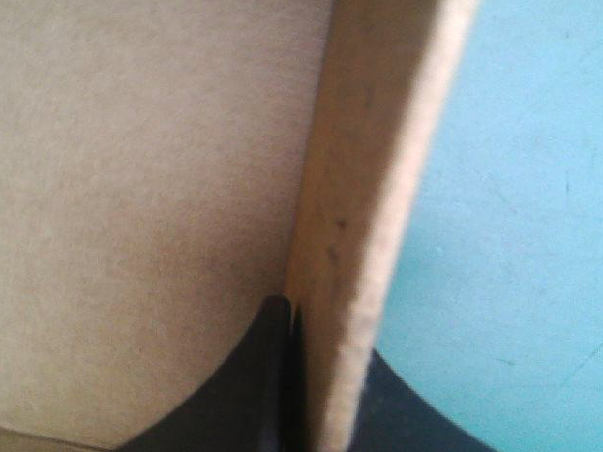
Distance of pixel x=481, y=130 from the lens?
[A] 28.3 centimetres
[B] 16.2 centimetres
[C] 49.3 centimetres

B

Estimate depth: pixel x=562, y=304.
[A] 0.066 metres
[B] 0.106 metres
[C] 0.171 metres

C

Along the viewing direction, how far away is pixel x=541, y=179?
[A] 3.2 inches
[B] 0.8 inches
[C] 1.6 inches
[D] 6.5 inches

D

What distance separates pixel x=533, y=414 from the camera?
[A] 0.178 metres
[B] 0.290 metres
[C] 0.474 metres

A

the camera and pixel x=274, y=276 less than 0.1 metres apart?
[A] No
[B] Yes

A

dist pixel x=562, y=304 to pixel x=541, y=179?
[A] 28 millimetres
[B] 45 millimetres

B

